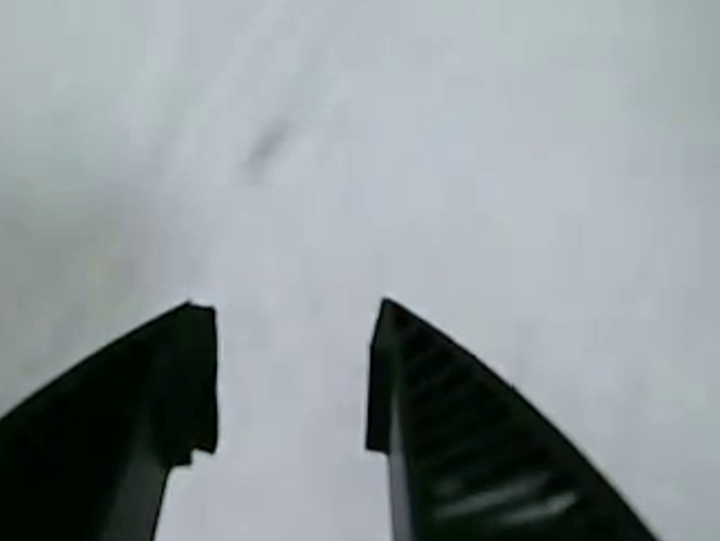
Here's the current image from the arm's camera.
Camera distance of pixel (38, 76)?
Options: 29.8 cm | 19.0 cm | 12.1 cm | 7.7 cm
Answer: 19.0 cm
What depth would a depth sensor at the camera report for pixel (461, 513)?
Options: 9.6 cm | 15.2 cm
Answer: 9.6 cm
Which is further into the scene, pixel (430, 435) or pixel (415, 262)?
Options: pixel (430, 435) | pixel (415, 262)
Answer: pixel (415, 262)
